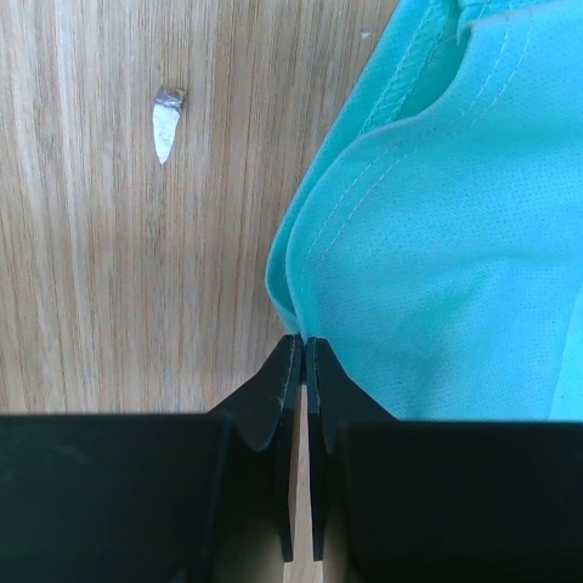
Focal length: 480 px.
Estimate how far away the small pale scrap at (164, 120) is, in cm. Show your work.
Real size ≈ 1.9 cm
Edges: (157, 158), (171, 89)
Size in pixels = √((171 − 157)² + (158 − 89)²) = 70 px
Depth = focal length × real size / size in pixels = 480 × 1.9 / 70 = 13.0 cm
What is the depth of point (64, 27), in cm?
11.9
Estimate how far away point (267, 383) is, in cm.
10.2
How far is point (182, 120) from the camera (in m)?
0.133
